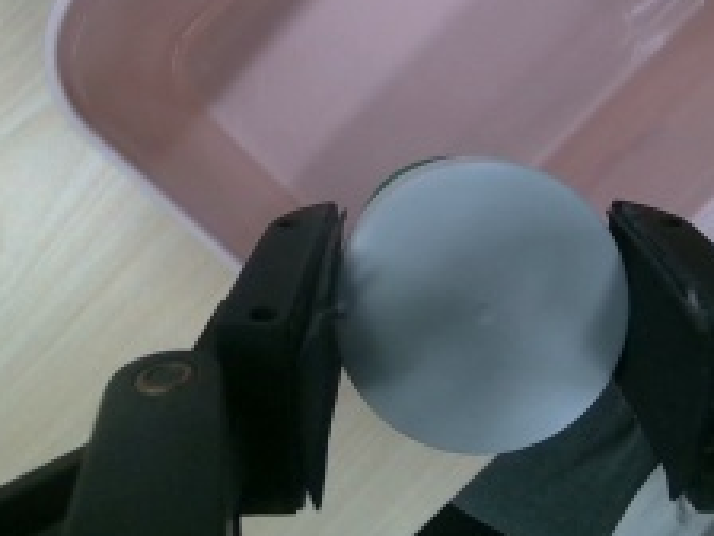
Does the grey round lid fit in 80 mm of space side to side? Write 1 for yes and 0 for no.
1
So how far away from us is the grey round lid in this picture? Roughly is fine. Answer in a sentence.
Looking through the camera, the grey round lid is about 93 mm away.
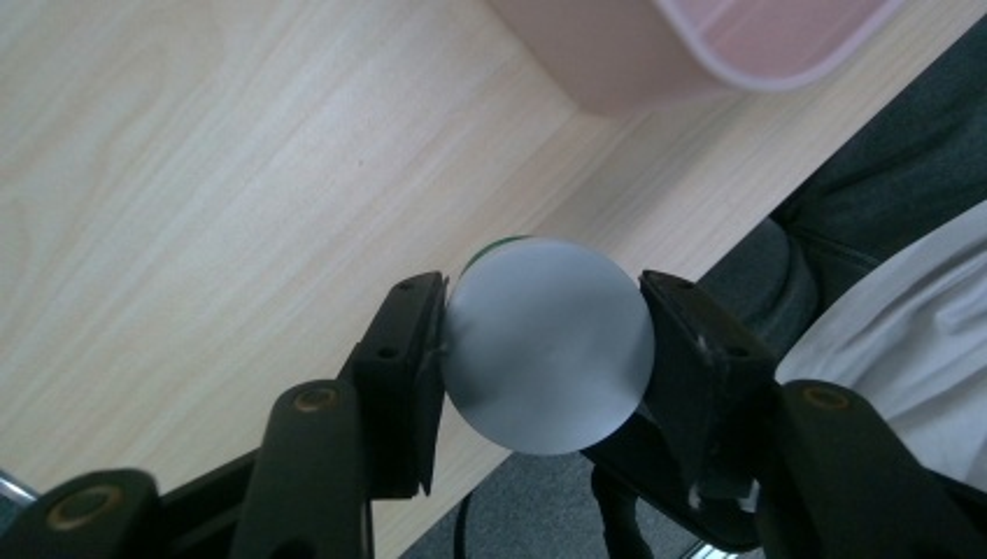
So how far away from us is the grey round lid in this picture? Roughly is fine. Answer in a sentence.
Looking through the camera, the grey round lid is about 92 mm away.
